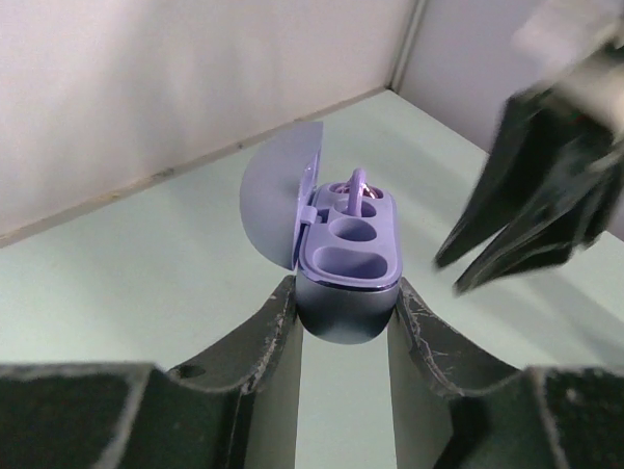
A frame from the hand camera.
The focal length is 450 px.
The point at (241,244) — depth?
23.7 inches
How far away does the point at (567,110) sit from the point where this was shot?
9.1 inches
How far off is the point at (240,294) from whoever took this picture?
21.6 inches
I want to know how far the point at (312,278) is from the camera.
4.4 inches
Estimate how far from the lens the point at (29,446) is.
1.3 inches
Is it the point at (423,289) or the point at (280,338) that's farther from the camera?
the point at (423,289)
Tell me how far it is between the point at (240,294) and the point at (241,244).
3.1 inches
